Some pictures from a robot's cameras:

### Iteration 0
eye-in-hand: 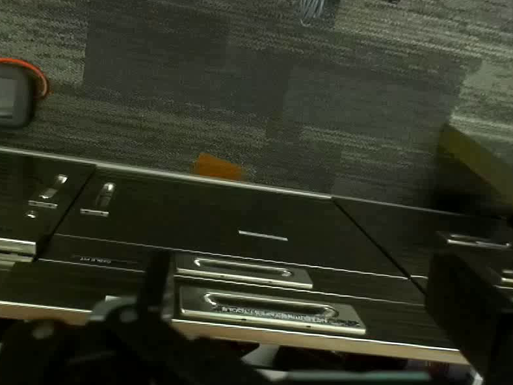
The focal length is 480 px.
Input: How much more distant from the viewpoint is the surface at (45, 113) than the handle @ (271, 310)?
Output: 25.3 inches farther.
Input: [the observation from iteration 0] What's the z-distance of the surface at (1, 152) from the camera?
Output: Estimated at 41.5 inches.
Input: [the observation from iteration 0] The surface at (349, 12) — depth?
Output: Close to 48.6 inches.

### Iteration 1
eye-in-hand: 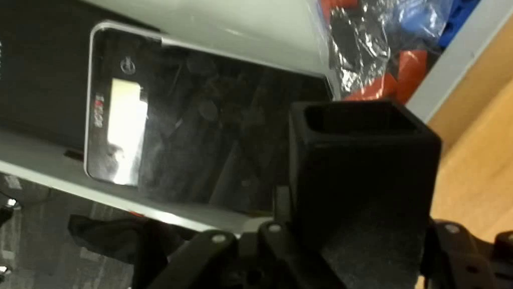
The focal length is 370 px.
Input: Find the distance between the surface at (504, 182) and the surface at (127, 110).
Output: Straight line: 10.8 inches.
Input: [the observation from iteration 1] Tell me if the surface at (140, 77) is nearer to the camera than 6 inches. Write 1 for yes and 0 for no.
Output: 0
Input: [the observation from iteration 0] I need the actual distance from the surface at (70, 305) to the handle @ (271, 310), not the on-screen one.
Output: I get 9.0 inches.
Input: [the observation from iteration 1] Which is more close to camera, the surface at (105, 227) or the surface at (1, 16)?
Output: Closer: the surface at (1, 16)
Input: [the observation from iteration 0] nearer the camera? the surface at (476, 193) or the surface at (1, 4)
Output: the surface at (1, 4)
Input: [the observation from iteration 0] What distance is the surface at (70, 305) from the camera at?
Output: Maybe 19.7 inches.
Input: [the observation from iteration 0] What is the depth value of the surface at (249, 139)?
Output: About 50.8 inches.
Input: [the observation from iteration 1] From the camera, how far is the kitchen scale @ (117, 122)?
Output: The depth is 12.5 inches.
